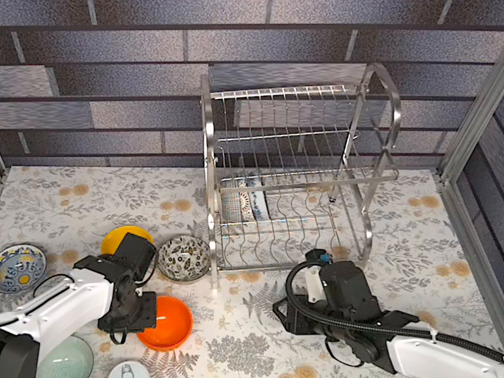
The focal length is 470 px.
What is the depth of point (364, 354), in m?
0.66
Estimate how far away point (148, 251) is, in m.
0.78
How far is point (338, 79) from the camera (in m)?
1.08
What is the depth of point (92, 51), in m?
1.02
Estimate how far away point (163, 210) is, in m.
1.16
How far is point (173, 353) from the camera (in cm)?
92.0
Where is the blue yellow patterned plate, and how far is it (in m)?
(17, 270), 1.027 m
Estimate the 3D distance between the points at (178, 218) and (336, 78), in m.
0.49
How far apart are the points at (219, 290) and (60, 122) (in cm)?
56.4
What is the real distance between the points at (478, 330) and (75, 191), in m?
0.95
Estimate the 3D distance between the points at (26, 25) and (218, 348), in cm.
76.2
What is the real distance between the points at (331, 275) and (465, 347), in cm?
20.8
